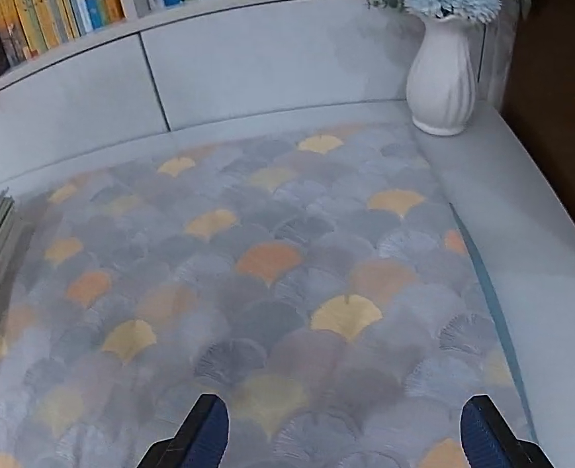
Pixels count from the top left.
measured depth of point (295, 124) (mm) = 557
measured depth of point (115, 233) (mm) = 442
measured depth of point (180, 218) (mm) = 438
